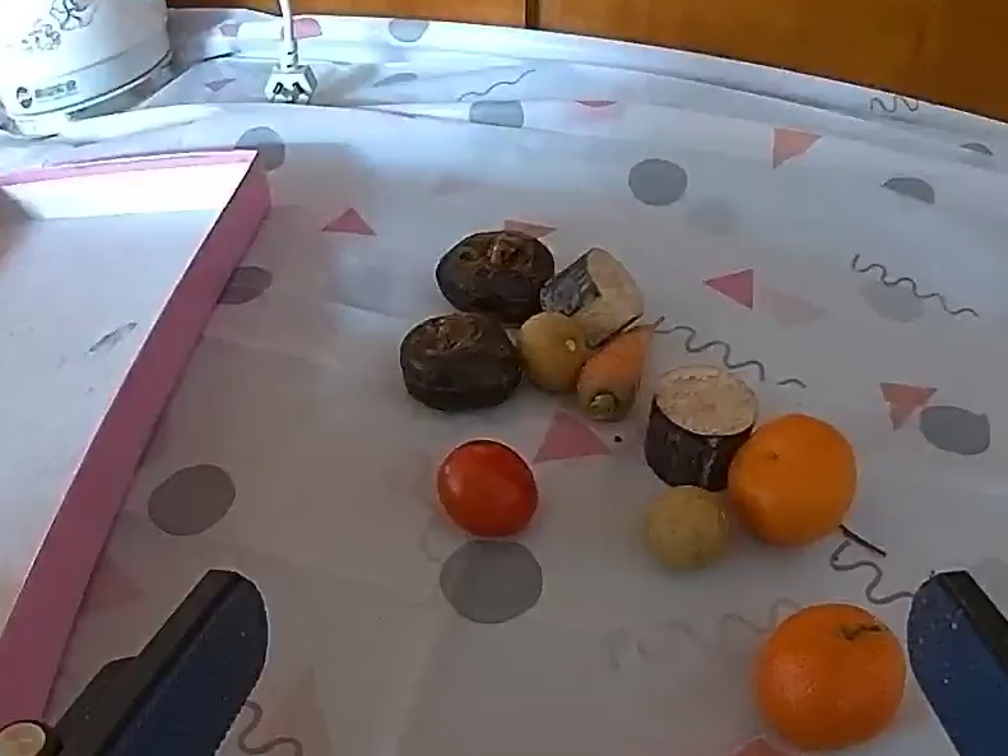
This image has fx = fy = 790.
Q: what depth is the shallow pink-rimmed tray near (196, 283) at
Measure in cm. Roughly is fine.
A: 29 cm.
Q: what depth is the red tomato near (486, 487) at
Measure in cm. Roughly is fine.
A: 23 cm.
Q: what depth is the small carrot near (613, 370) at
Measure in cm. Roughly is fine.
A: 28 cm.
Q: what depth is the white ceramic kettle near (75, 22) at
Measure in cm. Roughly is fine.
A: 44 cm.
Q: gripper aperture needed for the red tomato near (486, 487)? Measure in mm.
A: 31 mm.
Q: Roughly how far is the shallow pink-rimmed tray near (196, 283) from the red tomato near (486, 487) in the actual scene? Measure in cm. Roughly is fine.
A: 16 cm.
